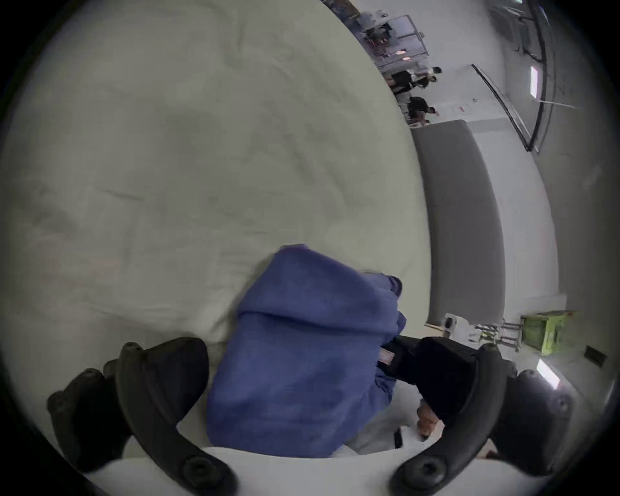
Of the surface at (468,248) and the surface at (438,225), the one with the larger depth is the surface at (438,225).
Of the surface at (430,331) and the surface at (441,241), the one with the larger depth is the surface at (441,241).
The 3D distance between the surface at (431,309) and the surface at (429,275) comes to 21.3 cm.
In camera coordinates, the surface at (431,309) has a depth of 89.7 cm.
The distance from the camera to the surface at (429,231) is 99.4 cm.
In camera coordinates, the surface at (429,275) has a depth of 88.7 cm.
